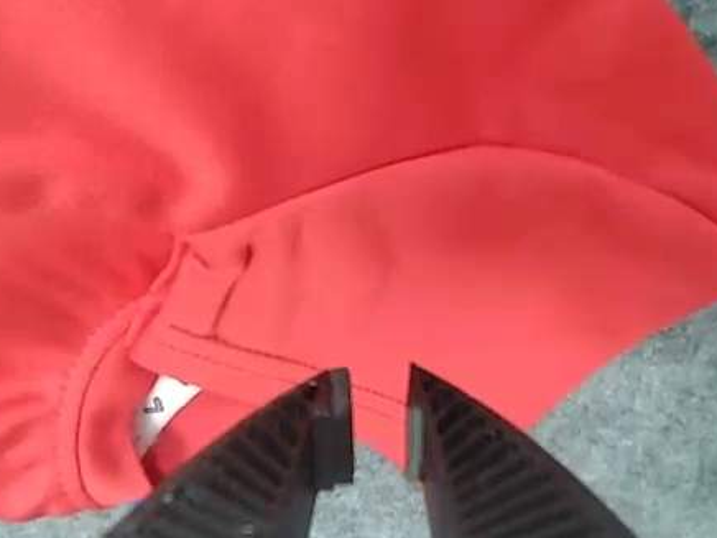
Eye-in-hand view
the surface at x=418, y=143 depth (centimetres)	13.1
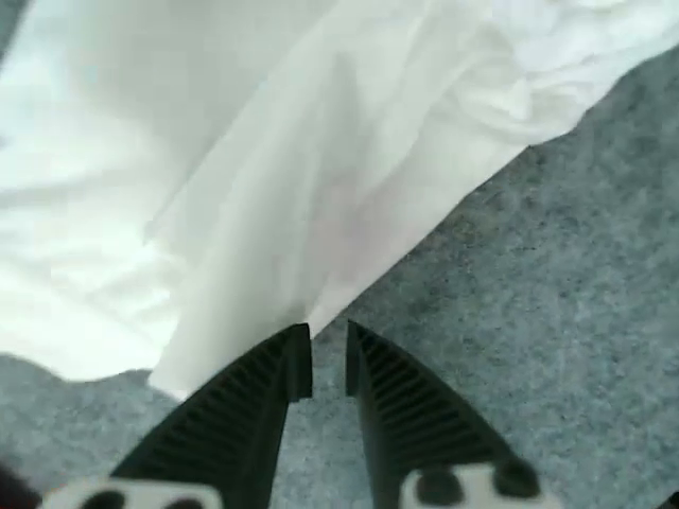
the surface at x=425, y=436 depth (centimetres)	8.9
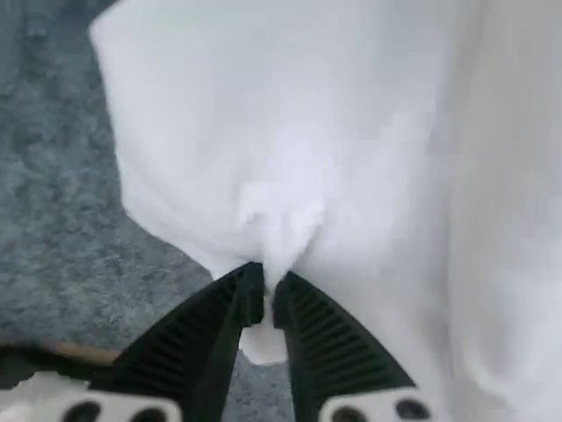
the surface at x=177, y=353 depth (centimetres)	9.0
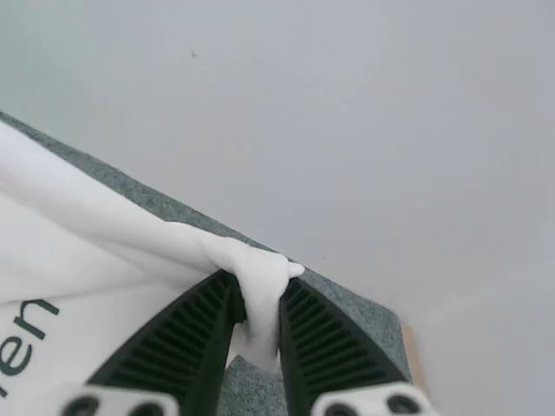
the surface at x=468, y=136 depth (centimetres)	31.9
